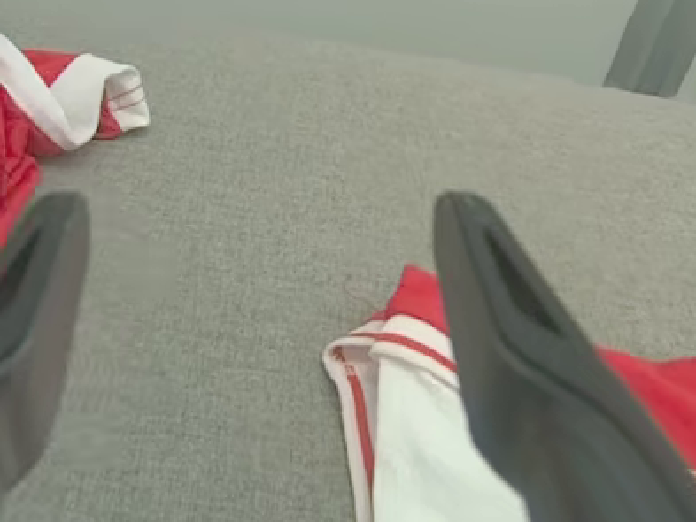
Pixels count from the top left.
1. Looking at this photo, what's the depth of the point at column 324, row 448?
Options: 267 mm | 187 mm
267 mm
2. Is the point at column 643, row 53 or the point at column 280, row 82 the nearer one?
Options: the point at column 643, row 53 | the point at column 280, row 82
the point at column 280, row 82
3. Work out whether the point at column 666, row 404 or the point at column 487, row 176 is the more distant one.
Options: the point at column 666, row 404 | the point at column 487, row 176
the point at column 487, row 176
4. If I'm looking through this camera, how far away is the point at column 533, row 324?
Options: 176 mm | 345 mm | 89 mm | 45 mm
89 mm
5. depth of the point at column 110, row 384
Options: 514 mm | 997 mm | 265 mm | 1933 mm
265 mm
